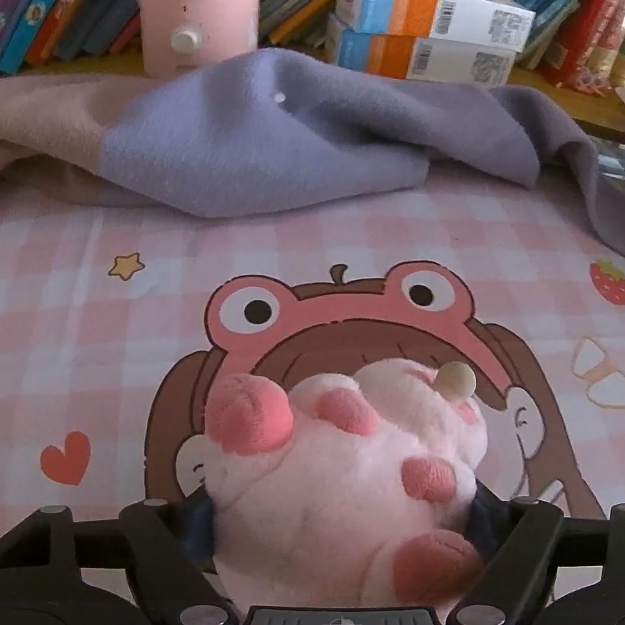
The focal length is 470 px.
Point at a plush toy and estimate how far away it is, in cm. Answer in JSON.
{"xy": [343, 472], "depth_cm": 11.0}
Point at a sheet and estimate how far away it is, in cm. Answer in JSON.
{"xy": [26, 308], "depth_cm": 20.9}
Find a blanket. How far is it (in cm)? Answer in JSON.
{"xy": [266, 135], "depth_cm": 22.8}
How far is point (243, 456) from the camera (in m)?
0.112
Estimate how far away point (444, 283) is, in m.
0.255
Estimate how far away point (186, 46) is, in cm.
24.2
